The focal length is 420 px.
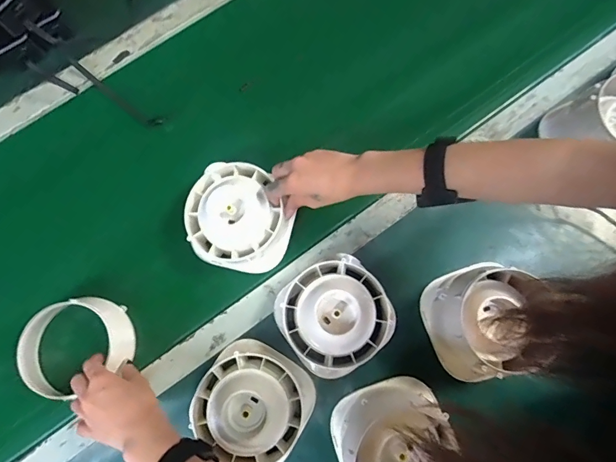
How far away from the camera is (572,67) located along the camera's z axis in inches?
24.97

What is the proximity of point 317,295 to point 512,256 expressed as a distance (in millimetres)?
278

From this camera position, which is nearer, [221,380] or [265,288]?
[221,380]

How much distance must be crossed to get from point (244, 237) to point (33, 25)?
427 millimetres

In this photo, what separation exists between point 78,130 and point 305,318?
558 mm

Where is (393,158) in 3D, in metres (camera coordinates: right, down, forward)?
(0.093, -0.078, 0.456)

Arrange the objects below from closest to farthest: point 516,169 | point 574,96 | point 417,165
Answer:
1. point 516,169
2. point 417,165
3. point 574,96

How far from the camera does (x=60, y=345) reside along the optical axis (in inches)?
22.09

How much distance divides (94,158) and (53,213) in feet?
0.398

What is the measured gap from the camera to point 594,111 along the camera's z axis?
1.691ft

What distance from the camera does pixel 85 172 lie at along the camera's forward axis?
0.782m

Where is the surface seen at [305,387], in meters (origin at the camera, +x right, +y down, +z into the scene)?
(-0.003, 0.200, 0.541)

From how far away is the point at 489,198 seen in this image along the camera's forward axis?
412 millimetres

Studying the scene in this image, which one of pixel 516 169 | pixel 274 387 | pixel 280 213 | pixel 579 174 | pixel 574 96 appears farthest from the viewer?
pixel 574 96

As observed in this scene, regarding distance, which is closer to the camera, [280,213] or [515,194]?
[515,194]

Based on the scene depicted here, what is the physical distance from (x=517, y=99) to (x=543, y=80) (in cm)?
5.4

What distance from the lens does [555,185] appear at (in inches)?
14.02

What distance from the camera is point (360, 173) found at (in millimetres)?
463

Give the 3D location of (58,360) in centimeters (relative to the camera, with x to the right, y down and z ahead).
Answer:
(-32.9, 17.1, 56.0)

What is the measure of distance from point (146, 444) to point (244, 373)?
0.128 meters

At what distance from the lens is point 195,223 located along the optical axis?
1.804 ft

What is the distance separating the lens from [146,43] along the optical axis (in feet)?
2.157

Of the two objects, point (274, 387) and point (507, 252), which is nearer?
point (274, 387)
